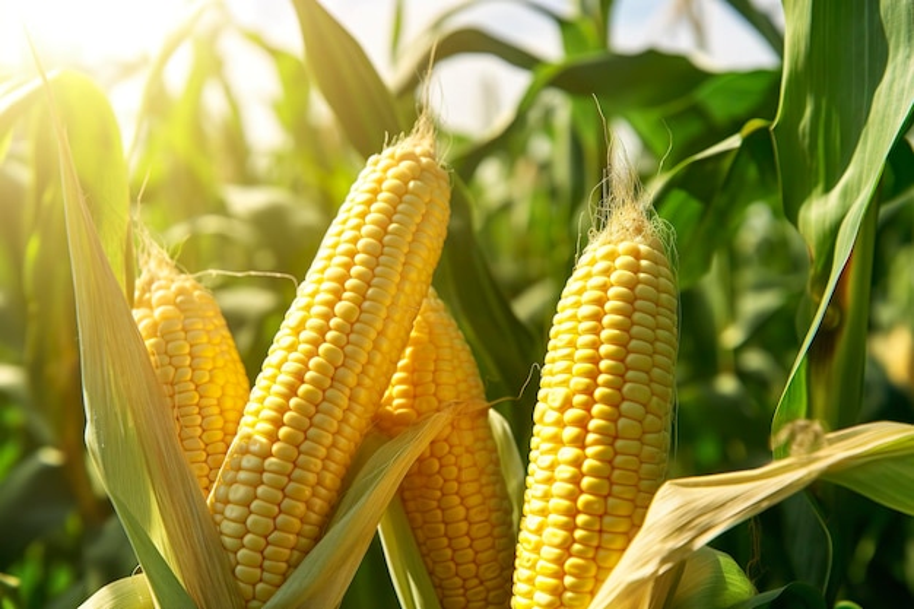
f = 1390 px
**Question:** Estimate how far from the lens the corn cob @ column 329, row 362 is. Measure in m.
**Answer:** The camera is 0.514 m from the corn cob @ column 329, row 362.

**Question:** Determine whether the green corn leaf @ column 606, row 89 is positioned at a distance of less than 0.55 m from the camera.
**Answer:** Nope

